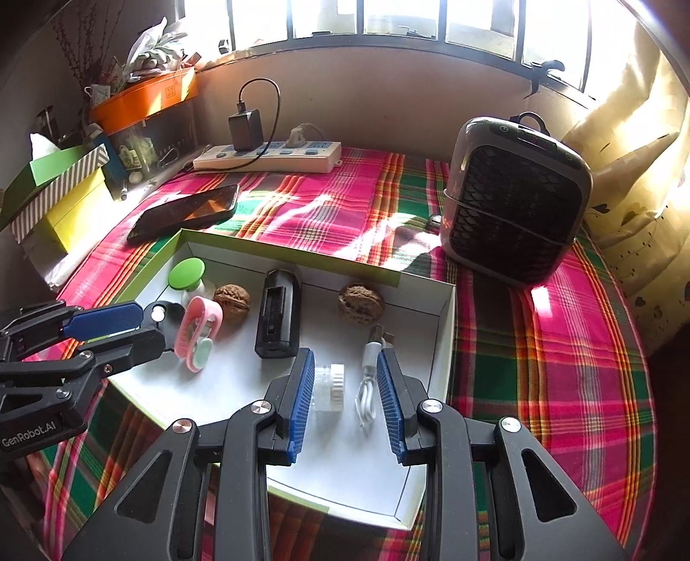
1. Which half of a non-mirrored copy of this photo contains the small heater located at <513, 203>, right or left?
Right.
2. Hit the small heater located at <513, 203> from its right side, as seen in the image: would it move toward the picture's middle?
Yes.
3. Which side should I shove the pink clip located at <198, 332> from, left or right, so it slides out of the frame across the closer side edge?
Right.
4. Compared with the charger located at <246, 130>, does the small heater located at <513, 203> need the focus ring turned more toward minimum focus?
Yes.
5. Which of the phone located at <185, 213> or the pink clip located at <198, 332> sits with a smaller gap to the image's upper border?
The phone.
